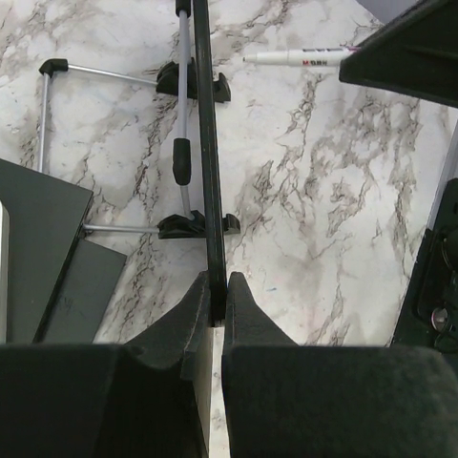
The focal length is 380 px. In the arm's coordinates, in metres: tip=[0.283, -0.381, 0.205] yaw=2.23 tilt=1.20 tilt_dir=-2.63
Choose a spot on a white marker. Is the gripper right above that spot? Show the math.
White marker: pixel (324, 56)
Where the gripper would land: (155, 317)
Gap right in the image ≈ 0.067 m
Gap up in the image ≈ 0.142 m
Image right, in the arm's axes = (cos(yaw), sin(yaw)) = (cos(2.23), sin(2.23)) = (-0.612, 0.790)
Image up, in the arm's axes = (-sin(yaw), cos(yaw)) = (-0.790, -0.612)
Move = gap right × image right + gap up × image up = 0.067 × (-0.612, 0.790) + 0.142 × (-0.790, -0.612) = (-0.153, -0.034) m
New position = tip + move = (0.283, -0.381) + (-0.153, -0.034) = (0.130, -0.415) m
Distance to move = √((-0.153)² + (-0.034)²) = 0.157 m
Lined up (within 0.02 m)? 0.157 ≥ 0.02, so no
